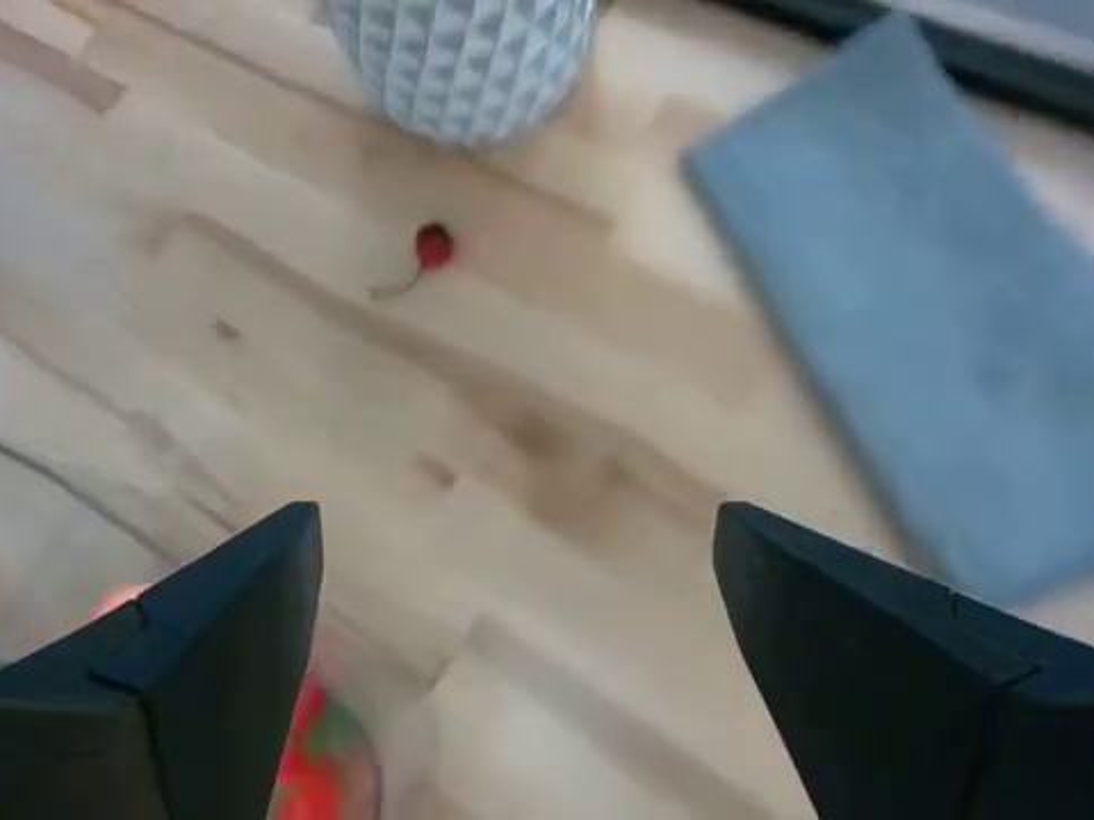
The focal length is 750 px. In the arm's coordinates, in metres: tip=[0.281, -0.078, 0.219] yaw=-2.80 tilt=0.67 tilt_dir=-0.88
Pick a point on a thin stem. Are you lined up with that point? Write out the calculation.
Thin stem: at (402, 288)
Spot straight below the gripper: (637, 584)
Offset right in the picture ≈ -0.109 m
Offset up in the picture ≈ 0.149 m
Picture right, in the arm's axes = (cos(yaw), sin(yaw)) = (cos(-2.80), sin(-2.80)) = (-0.942, -0.335)
Picture up, in the arm's axes = (-sin(yaw), cos(yaw)) = (0.335, -0.942)
Move = offset right × picture right + offset up × picture up = -0.109 × (-0.942, -0.335) + 0.149 × (0.335, -0.942) = (0.153, -0.104) m
New position = tip + move = (0.281, -0.078) + (0.153, -0.104) = (0.434, -0.182) m
Length of the move = √(0.153² + (-0.104)²) = 0.185 m
Lined up (within 0.02 m)? 0.185 ≥ 0.02, so no
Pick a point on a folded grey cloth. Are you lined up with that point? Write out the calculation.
Folded grey cloth: at (951, 342)
Spot straight below the gripper: (637, 584)
Offset right in the picture ≈ 0.136 m
Offset up in the picture ≈ 0.097 m
Picture right, in the arm's axes = (cos(yaw), sin(yaw)) = (cos(-2.80), sin(-2.80)) = (-0.942, -0.335)
Picture up, in the arm's axes = (-sin(yaw), cos(yaw)) = (0.335, -0.942)
Move = offset right × picture right + offset up × picture up = 0.136 × (-0.942, -0.335) + 0.097 × (0.335, -0.942) = (-0.096, -0.137) m
New position = tip + move = (0.281, -0.078) + (-0.096, -0.137) = (0.185, -0.215) m
Length of the move = √((-0.096)² + (-0.137)²) = 0.167 m
Lined up (within 0.02 m)? 0.167 ≥ 0.02, so no
